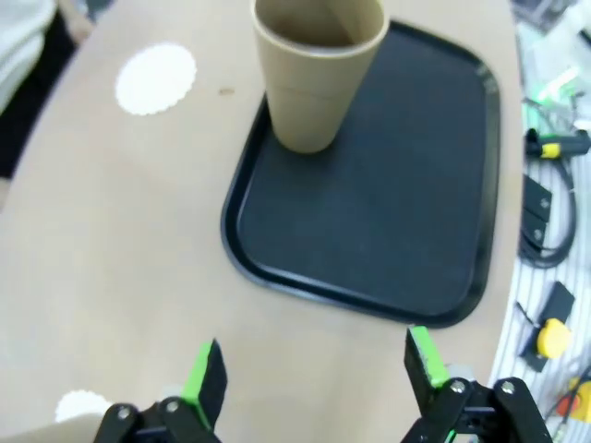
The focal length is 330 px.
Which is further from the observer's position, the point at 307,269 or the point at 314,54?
the point at 307,269

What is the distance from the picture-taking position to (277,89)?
0.734 feet

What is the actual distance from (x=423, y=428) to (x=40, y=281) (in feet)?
1.247

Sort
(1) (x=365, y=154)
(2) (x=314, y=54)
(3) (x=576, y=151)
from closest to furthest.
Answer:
(2) (x=314, y=54), (1) (x=365, y=154), (3) (x=576, y=151)

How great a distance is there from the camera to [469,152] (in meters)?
0.332

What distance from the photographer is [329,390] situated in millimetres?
283

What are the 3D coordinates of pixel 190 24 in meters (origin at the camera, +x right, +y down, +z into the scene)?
(-0.131, -0.255, 0.357)

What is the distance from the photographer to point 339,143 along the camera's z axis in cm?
32.8

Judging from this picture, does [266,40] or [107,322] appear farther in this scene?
[107,322]

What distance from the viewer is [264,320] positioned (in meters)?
0.294

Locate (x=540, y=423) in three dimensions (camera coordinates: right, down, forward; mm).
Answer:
(68, 54, 63)

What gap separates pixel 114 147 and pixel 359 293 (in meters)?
0.293

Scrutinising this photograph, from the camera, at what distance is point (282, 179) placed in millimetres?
318

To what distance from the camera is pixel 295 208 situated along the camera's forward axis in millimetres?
314

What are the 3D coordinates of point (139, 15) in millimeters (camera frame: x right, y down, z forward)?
(-212, -289, 361)

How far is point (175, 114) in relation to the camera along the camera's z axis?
33.0 cm

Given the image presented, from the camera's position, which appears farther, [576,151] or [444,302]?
[576,151]

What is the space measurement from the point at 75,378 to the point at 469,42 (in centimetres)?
62.7

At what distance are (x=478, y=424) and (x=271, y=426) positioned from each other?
0.788 ft

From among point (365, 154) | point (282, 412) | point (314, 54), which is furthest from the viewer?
point (365, 154)

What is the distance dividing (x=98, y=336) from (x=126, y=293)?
5.5cm

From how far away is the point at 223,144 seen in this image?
0.325 meters

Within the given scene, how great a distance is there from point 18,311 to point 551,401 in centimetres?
79.4
